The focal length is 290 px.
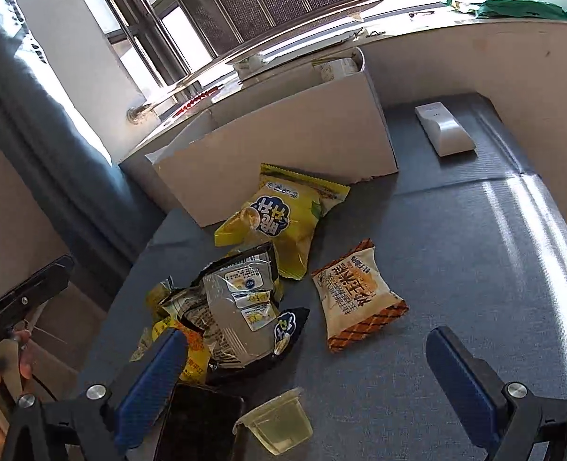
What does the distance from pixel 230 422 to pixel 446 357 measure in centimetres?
15.2

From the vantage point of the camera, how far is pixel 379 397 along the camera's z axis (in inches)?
5.82

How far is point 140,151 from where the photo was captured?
0.682 metres

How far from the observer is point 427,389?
0.137 m

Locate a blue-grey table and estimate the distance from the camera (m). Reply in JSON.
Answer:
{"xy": [474, 250], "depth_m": 0.185}

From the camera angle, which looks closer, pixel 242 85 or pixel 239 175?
pixel 239 175

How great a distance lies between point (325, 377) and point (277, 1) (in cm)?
97.7

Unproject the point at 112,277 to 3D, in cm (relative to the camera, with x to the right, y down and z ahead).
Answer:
(-56.1, 14.3, 82.0)

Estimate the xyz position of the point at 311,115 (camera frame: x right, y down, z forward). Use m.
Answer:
(0.026, -0.114, 0.270)

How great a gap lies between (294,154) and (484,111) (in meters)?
0.285

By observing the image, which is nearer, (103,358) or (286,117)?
(286,117)

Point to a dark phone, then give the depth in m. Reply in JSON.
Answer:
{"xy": [197, 444], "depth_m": 0.160}

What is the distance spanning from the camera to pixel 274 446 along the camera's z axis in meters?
0.134

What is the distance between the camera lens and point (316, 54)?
18.64 inches

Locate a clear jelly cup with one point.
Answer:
(279, 423)

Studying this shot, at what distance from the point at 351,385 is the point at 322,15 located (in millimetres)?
923

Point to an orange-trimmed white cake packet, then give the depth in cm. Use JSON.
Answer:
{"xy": [357, 293], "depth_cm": 19.0}

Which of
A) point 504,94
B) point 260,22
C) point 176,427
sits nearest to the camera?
point 176,427

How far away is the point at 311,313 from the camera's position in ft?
0.722

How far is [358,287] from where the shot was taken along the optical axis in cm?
19.3

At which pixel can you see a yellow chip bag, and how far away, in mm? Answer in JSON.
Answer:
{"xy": [284, 217], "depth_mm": 261}

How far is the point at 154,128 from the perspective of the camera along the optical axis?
93.4 centimetres

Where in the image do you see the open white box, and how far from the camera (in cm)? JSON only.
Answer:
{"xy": [291, 137], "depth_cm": 29.2}
